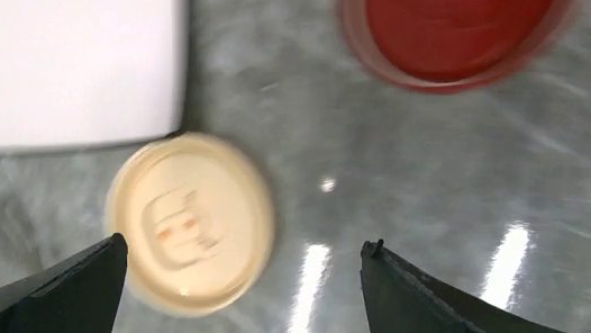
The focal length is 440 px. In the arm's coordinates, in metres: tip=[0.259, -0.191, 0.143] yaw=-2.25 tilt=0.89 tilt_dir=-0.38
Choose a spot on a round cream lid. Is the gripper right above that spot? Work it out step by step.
Round cream lid: pixel (190, 224)
Spot straight below the gripper: (325, 218)
Offset right in the picture ~ -0.090 m
Offset up in the picture ~ -0.007 m
Picture right, in the arm's axes = (cos(yaw), sin(yaw)) = (cos(-2.25), sin(-2.25)) = (-0.628, -0.778)
Picture up, in the arm's axes = (-sin(yaw), cos(yaw)) = (0.778, -0.628)
Move = offset right * picture right + offset up * picture up = -0.090 * (-0.628, -0.778) + (-0.007) * (0.778, -0.628) = (0.051, 0.074) m
Target = tip + move = (0.259, -0.191) + (0.051, 0.074) = (0.310, -0.117) m
Distance to move = sqrt(0.051**2 + 0.074**2) = 0.090 m
Lined up (within 0.02 m)? 0.090 >= 0.02, so no
